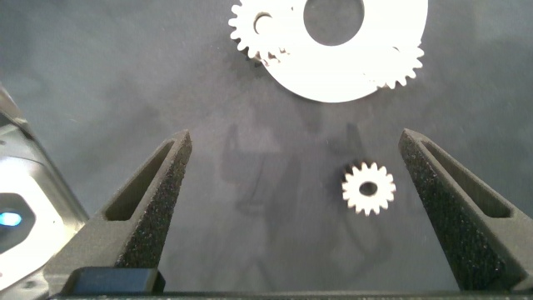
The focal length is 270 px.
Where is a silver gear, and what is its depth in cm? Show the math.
Location: (263, 44)
Edge pixels: (231, 32), (281, 32)
Span in pixels = 281 - 231 = 50 px
Physical span ≈ 4.0 cm
Depth = focal length * physical span / span in pixels = 270 * 4.0 / 50 = 21.6 cm
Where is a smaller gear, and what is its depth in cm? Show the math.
Location: (367, 200)
Edge pixels: (343, 189), (395, 189)
Span in pixels = 395 - 343 = 52 px
Physical span ≈ 4.1 cm
Depth = focal length * physical span / span in pixels = 270 * 4.1 / 52 = 21.3 cm
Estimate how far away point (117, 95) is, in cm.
25.3
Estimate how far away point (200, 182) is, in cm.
25.8
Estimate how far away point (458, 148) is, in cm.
22.4
